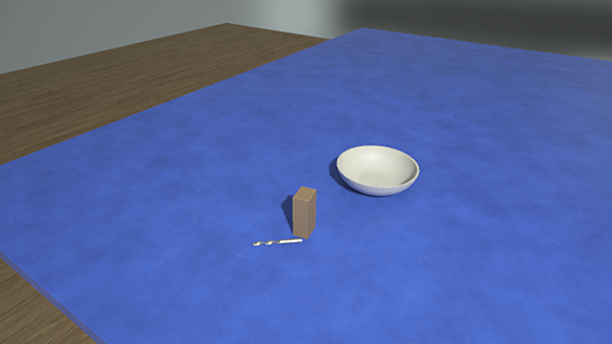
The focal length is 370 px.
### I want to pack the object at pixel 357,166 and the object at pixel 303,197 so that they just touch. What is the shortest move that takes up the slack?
8.8 centimetres.

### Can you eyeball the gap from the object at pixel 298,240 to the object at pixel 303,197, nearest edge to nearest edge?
0.5 centimetres.

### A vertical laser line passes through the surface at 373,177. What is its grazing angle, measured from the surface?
90°.

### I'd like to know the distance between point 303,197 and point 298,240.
6.5 centimetres.

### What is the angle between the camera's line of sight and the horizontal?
32°.

